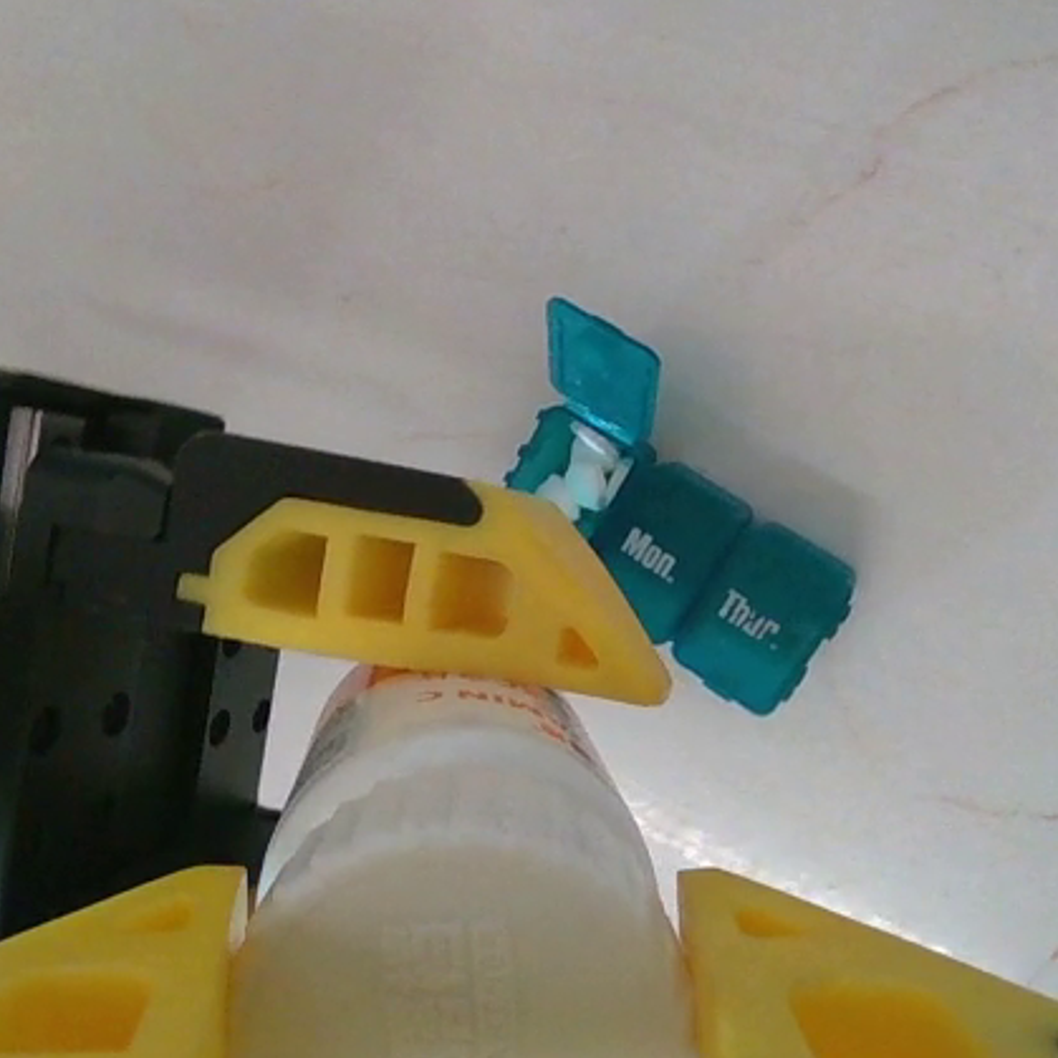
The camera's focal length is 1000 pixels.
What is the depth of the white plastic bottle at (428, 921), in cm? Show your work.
Actual size ≈ 3.3 cm
Opposite edges: (251, 921), (667, 921)
Apparent size = 667 - 251 = 416 px
Distance from the camera = focal length × actual size / apparent size = 1000 × 3.3 / 416 = 7.9 cm
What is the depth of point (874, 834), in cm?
24.7
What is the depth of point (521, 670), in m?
0.128
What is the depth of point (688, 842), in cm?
27.0
